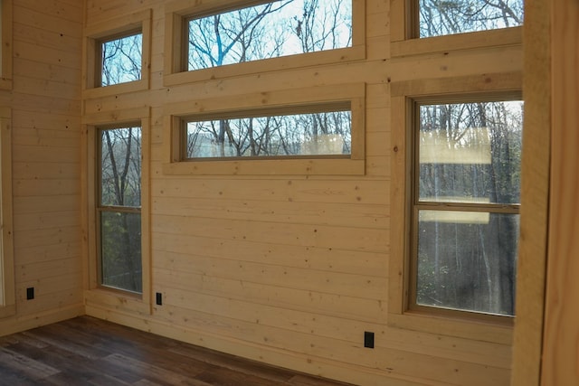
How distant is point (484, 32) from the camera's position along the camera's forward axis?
237cm

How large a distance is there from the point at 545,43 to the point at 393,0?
7.47 feet

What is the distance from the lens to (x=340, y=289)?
2.88 meters

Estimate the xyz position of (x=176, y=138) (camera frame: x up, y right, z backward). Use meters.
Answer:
(0.47, -0.98, -3.66)

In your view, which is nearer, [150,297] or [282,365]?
[282,365]

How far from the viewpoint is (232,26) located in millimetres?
3475

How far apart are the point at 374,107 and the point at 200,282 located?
201cm

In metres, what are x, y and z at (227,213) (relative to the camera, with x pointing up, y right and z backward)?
(-0.17, -0.50, -3.37)

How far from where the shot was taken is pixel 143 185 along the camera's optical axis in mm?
3814

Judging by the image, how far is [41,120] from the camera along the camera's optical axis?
398cm

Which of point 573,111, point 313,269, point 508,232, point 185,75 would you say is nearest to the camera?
point 573,111

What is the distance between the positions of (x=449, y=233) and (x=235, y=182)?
5.30 feet

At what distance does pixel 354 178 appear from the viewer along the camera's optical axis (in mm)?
2807

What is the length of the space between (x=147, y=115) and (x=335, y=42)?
184 centimetres

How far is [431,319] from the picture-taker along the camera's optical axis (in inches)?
102

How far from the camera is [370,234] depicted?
2762 millimetres

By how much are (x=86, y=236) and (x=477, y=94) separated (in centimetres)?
381

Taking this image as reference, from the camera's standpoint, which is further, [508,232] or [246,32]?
[246,32]

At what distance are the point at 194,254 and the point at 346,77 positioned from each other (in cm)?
189

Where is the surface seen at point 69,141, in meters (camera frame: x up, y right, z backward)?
(0.51, -2.19, -4.20)

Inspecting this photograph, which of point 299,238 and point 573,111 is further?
point 299,238

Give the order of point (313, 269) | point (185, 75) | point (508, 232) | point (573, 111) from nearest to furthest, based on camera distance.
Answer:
point (573, 111) → point (508, 232) → point (313, 269) → point (185, 75)

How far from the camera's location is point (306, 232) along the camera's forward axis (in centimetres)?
300
